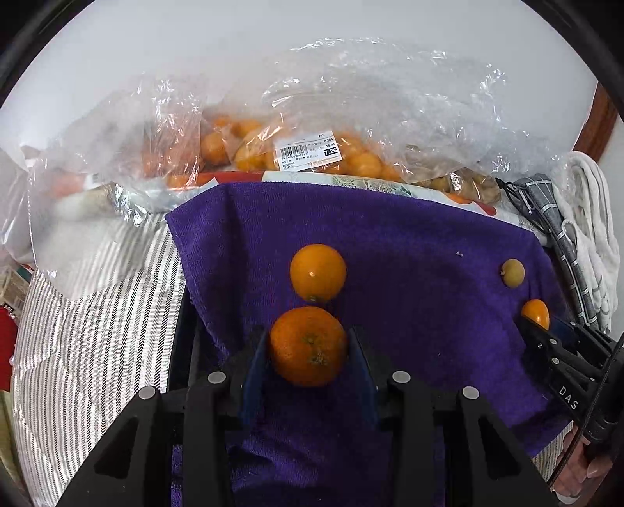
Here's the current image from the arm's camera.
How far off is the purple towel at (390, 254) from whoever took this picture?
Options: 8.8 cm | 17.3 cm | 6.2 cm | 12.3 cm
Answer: 17.3 cm
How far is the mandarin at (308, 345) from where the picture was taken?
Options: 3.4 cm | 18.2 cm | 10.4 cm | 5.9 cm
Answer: 10.4 cm
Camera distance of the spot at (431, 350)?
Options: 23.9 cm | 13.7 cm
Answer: 13.7 cm
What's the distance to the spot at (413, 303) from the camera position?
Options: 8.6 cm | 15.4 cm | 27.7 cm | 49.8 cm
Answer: 15.4 cm
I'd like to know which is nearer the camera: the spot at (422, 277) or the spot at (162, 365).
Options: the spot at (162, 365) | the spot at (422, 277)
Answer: the spot at (162, 365)
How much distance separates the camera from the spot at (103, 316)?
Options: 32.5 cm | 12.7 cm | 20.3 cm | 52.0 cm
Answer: 12.7 cm
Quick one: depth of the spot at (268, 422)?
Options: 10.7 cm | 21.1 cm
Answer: 10.7 cm
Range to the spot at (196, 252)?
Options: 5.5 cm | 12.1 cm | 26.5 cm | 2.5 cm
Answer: 12.1 cm
